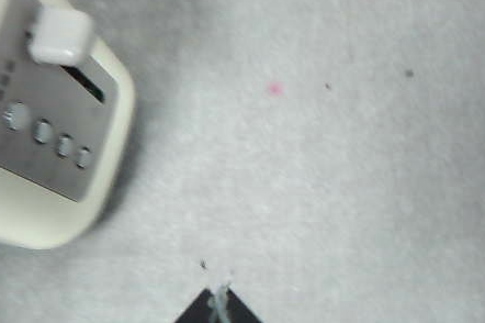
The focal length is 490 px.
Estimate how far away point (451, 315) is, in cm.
28.5
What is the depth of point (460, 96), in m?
0.32
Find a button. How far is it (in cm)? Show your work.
Location: (61, 36)
Endpoints: (58, 65), (65, 7)
Apparent span = sqrt((65 - 58)^2 + (65 - 7)^2) = 58 px
Physical span: about 2.7 cm
Distance from the camera = focal length * physical span / apparent span = 490 * 2.7 / 58 = 22.8 cm
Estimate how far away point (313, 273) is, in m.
0.31
